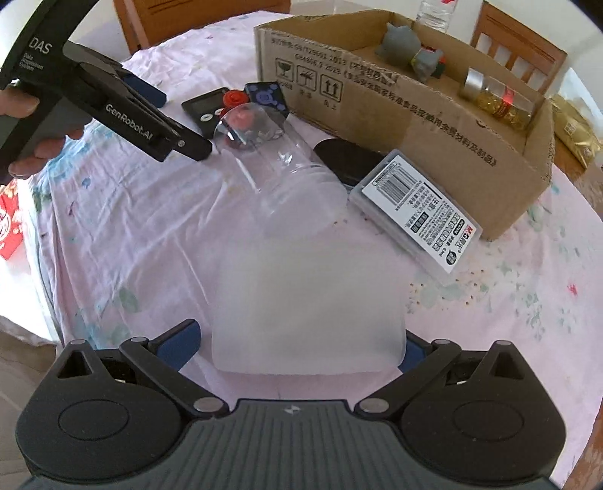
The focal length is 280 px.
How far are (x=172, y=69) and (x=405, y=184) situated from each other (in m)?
0.317

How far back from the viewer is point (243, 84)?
0.250 metres

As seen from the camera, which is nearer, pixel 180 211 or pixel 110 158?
pixel 180 211

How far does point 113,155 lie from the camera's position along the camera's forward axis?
0.688 ft

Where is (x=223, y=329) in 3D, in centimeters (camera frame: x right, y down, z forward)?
(-2.9, 3.0, 11.5)

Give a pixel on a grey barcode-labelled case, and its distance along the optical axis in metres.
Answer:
(422, 211), 0.165 metres

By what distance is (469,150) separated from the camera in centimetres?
13.7

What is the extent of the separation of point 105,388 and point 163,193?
16.5 centimetres

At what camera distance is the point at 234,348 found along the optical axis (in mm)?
112

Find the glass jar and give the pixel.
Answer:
(275, 162)

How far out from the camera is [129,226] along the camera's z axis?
0.580 ft

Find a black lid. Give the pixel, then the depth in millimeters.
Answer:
[343, 158], 191 millimeters

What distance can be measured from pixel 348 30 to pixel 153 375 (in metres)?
0.368

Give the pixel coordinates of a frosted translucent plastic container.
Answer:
[309,309]

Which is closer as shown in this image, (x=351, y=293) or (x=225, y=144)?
(x=351, y=293)

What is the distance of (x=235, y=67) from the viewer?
0.878 feet

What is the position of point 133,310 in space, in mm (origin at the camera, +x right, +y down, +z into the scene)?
(-97, 32, 151)

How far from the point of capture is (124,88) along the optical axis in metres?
0.126

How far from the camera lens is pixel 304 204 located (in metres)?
0.140

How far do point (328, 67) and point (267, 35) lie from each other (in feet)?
0.212

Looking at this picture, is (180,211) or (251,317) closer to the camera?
(251,317)
